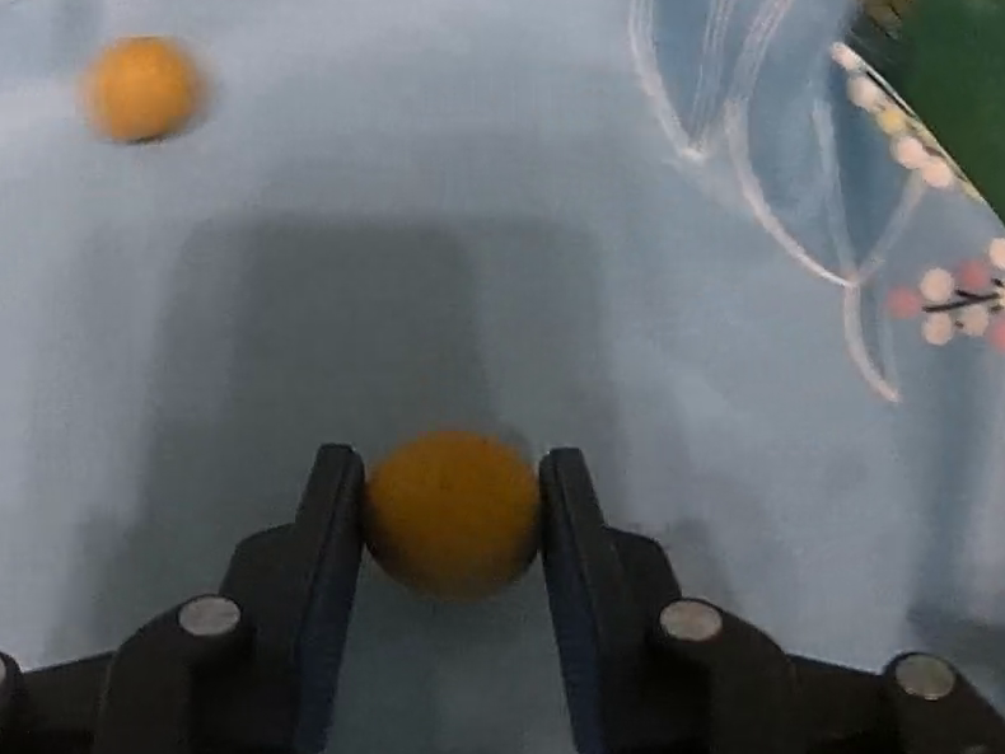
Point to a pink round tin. Pink round tin not found.
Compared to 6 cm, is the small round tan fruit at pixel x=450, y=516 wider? No.
